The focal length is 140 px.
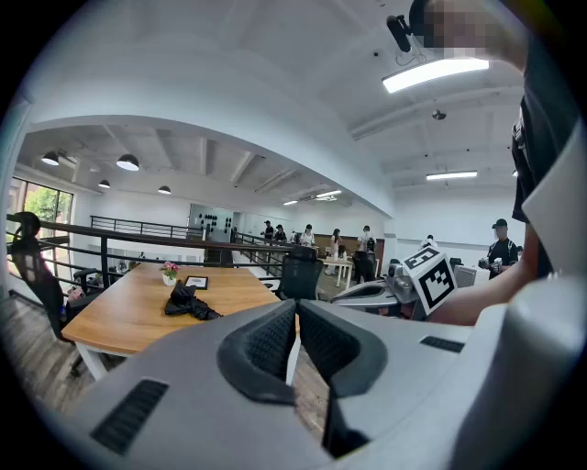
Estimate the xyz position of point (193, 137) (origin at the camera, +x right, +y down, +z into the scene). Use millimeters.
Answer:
(-2830, -2710, 2911)

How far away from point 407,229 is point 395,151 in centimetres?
240.5

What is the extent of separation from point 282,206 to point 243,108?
4.40 metres

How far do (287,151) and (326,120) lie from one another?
4.278 feet

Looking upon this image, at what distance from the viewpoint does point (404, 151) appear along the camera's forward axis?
2.46 m

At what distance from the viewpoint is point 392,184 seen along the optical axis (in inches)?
149.68

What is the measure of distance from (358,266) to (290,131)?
2494 millimetres

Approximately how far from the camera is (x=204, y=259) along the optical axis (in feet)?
14.50

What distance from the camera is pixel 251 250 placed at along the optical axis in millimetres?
1537

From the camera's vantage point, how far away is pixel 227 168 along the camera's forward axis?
15.808 feet

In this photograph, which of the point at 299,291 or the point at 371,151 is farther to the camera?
the point at 371,151

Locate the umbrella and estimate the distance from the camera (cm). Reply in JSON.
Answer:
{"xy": [188, 302], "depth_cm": 47.3}

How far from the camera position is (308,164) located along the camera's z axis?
1.85 meters

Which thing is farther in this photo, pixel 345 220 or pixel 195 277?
pixel 345 220

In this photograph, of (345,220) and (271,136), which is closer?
(271,136)

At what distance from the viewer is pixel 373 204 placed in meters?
2.98

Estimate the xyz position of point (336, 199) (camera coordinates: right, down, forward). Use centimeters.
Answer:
(157.0, -125.4, 492.7)

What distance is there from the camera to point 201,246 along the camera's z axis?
120.8cm
